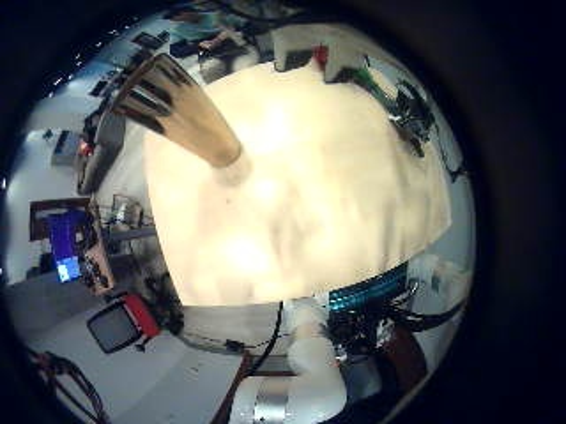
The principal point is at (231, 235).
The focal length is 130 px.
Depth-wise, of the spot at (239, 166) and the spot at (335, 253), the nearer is the spot at (335, 253).
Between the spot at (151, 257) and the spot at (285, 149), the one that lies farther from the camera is the spot at (151, 257).
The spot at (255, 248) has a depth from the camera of 325 millimetres.
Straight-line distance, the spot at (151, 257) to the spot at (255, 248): 1661 millimetres.
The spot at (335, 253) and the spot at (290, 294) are 148 millimetres apart.
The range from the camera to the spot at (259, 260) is 325 millimetres.
